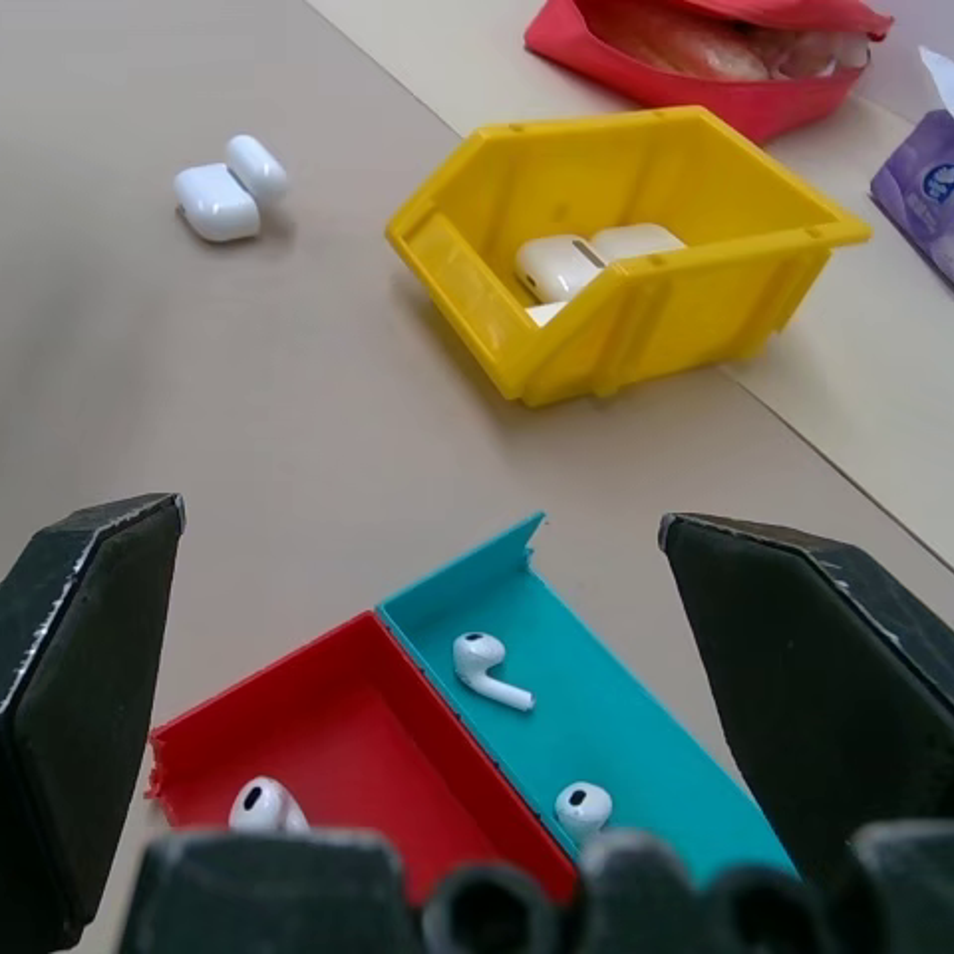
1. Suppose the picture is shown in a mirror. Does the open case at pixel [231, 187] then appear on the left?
no
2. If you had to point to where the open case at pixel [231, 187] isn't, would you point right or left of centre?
right
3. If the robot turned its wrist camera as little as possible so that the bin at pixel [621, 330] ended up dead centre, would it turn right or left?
right
